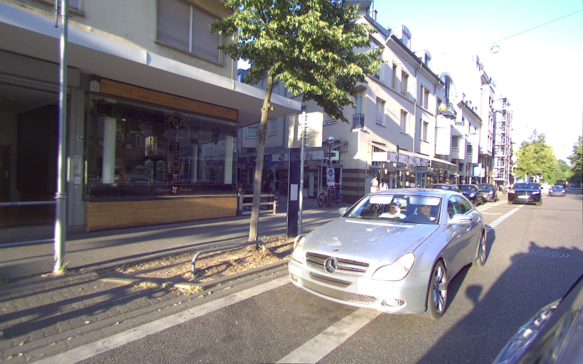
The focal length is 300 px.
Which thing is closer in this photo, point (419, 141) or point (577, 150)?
point (419, 141)

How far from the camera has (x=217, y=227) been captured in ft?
27.7

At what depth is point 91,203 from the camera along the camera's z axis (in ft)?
23.7

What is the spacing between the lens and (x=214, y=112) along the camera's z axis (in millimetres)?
9832

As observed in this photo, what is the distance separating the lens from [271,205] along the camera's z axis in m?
12.1

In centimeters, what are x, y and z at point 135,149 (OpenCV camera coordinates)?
(-872, -157, 1724)

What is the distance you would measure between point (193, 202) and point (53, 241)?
367cm

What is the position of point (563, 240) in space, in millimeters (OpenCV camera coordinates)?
(6962, 1511, 7604)

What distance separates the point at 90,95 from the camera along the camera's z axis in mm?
7601

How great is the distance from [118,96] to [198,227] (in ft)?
12.5

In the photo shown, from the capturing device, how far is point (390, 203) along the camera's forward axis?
547 cm

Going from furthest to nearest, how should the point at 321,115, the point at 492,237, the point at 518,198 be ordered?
the point at 518,198
the point at 492,237
the point at 321,115

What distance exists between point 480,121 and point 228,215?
46.4m

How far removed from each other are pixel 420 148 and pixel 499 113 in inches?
1626

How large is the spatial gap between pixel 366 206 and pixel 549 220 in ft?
35.6

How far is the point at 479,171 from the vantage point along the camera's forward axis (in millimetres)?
40929

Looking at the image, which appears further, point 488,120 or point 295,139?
point 488,120

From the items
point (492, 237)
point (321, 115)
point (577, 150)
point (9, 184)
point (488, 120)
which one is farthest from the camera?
point (577, 150)

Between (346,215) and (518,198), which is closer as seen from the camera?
(346,215)

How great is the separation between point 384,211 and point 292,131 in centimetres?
287

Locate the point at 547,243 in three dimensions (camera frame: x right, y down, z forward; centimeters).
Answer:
(616, 149, 714)

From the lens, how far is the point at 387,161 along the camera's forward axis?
20.0 metres

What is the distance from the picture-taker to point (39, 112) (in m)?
9.15
